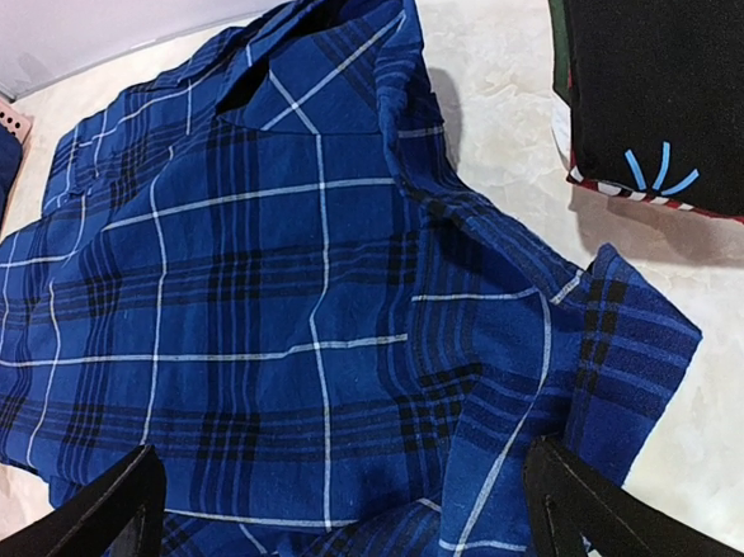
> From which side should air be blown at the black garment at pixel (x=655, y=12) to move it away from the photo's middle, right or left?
left
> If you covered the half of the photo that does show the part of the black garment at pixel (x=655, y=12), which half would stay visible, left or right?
left
